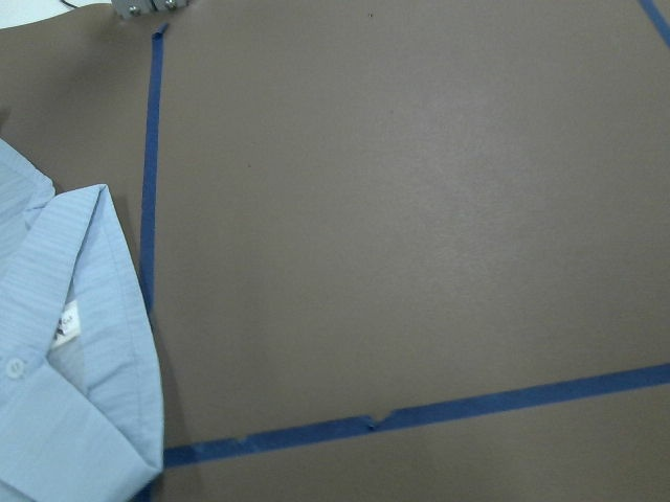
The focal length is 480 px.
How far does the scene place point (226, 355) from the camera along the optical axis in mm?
281

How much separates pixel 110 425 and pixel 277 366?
9.7 cm

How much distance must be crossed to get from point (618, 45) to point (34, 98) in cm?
46.9

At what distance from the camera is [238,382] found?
0.272 meters

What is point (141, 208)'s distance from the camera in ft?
1.121

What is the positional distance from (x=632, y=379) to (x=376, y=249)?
157 millimetres

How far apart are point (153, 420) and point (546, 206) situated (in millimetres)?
267

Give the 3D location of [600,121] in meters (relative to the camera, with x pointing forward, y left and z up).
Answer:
(0.333, -0.182, 0.088)

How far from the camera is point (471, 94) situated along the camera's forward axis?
1.167 ft

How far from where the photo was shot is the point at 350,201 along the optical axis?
1.067 ft

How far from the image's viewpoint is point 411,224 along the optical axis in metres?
0.311

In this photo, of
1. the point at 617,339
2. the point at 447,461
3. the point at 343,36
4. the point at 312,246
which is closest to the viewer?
the point at 447,461

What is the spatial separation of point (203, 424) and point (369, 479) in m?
0.093

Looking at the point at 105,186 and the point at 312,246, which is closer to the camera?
the point at 312,246

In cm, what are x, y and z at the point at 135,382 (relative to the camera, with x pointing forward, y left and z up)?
(27.7, 11.5, -7.6)

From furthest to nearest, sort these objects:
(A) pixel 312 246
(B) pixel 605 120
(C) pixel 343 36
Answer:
(C) pixel 343 36 → (B) pixel 605 120 → (A) pixel 312 246

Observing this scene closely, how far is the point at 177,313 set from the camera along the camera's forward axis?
0.982 ft

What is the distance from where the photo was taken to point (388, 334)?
0.278 m

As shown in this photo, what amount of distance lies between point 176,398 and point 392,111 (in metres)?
0.242

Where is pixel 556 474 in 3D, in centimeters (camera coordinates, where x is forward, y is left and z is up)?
(23.7, -10.8, -11.1)

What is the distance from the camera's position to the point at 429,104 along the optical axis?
0.355m

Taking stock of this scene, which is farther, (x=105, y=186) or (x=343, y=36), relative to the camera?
(x=343, y=36)
